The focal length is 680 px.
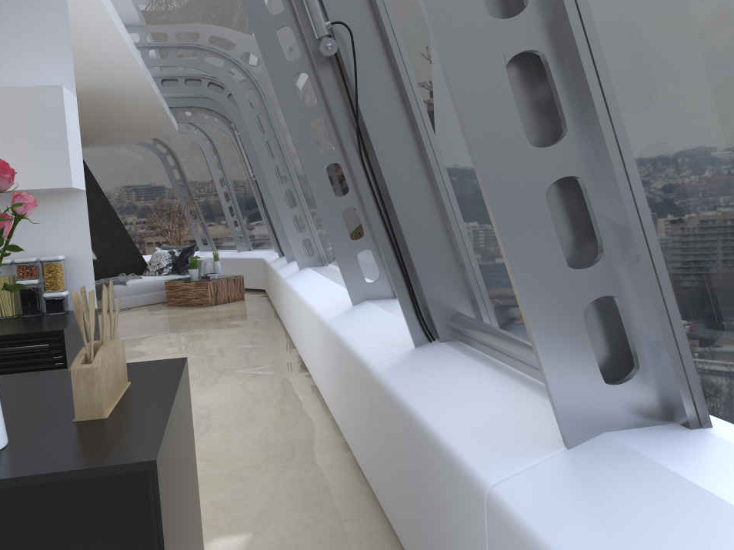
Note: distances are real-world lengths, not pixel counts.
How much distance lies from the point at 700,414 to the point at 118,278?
35.5 feet

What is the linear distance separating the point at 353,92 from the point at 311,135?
5.25ft

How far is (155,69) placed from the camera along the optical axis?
27.8 ft

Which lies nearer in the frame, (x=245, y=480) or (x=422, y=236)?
(x=422, y=236)

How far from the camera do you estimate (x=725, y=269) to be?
1336 millimetres

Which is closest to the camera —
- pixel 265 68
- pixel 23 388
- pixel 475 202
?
pixel 23 388

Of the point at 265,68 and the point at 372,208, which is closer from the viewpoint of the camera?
the point at 372,208

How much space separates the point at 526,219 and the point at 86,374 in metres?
1.07

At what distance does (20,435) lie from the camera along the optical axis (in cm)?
147

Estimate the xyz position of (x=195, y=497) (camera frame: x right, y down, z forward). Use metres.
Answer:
(-0.53, 0.69, 2.10)

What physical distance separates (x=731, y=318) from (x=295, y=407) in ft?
11.9

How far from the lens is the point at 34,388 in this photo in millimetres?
1927

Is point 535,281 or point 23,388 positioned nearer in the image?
point 535,281

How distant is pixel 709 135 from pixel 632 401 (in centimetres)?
69

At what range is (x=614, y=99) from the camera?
1.48 meters

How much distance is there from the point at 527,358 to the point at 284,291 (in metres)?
5.61

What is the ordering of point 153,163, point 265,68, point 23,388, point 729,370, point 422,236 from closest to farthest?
point 729,370 < point 23,388 < point 422,236 < point 265,68 < point 153,163

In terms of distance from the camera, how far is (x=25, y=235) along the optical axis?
3760 millimetres

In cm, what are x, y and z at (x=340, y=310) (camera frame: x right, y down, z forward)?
(-17, 23, 447)

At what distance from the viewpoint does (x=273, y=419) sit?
4.43 metres

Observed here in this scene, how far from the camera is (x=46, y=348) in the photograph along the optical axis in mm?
3046

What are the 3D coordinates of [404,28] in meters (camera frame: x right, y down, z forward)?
(0.14, -0.92, 2.56)

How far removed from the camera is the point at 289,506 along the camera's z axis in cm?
307
